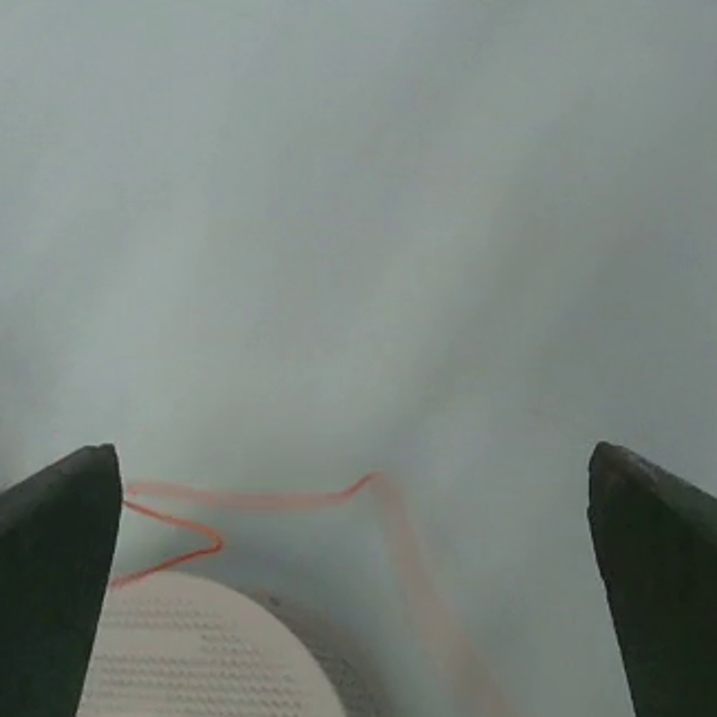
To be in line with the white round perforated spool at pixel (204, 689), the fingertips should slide 5.9 centimetres to the left.
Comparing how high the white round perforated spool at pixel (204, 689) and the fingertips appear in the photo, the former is lower.
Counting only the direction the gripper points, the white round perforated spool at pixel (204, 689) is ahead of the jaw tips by 3.2 centimetres.
